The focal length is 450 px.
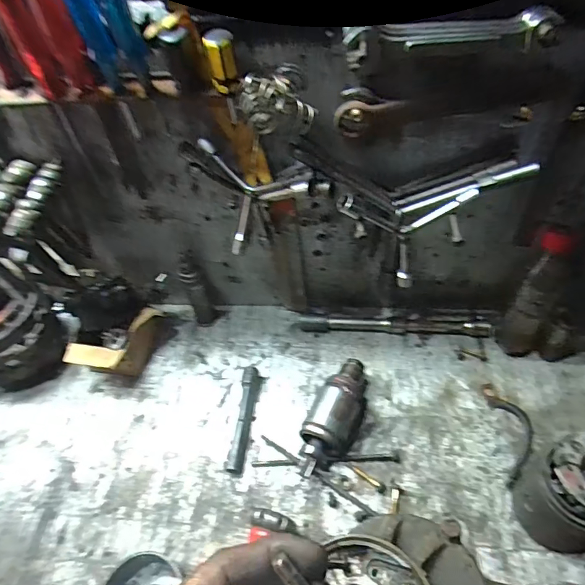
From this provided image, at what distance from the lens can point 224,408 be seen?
58.2 centimetres

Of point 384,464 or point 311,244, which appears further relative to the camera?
point 311,244

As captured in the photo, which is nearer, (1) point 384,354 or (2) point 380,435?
(2) point 380,435

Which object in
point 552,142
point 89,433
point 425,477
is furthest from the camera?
point 89,433

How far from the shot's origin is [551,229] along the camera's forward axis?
49.3 centimetres

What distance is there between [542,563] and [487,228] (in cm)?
35.0

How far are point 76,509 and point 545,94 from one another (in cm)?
65.3

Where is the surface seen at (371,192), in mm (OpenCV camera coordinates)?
(80, -101, 462)

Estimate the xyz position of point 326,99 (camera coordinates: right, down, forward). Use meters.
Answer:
(0.032, -0.180, 0.426)

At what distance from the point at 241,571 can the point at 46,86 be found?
417 mm

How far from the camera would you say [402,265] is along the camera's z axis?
1.595 feet

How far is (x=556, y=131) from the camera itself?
44.3 cm

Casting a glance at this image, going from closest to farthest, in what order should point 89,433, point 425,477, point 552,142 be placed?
point 552,142 < point 425,477 < point 89,433

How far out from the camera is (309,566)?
204 millimetres

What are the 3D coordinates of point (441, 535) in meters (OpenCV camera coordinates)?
(0.086, 0.140, 0.262)

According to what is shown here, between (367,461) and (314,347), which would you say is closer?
(367,461)

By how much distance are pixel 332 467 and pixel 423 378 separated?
164 mm

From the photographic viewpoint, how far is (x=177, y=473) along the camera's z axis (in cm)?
52.9

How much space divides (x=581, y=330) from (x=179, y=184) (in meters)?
0.52

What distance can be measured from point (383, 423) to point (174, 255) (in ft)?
1.11

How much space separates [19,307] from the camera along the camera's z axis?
56.5 centimetres

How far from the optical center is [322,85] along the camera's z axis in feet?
1.38

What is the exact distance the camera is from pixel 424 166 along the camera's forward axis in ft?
1.54
